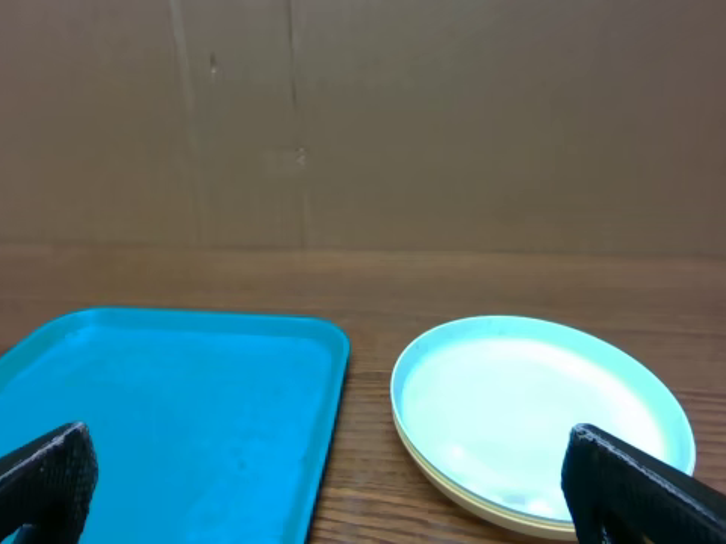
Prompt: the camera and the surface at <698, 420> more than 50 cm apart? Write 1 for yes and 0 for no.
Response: 0

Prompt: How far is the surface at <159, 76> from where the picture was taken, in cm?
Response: Approximately 58.7 cm

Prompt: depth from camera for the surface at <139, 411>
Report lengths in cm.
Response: Approximately 36.4 cm

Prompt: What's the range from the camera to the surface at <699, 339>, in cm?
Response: Approximately 44.7 cm

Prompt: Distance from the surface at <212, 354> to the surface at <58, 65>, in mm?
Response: Approximately 456 mm

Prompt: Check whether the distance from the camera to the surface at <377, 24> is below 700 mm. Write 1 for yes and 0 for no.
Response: 1

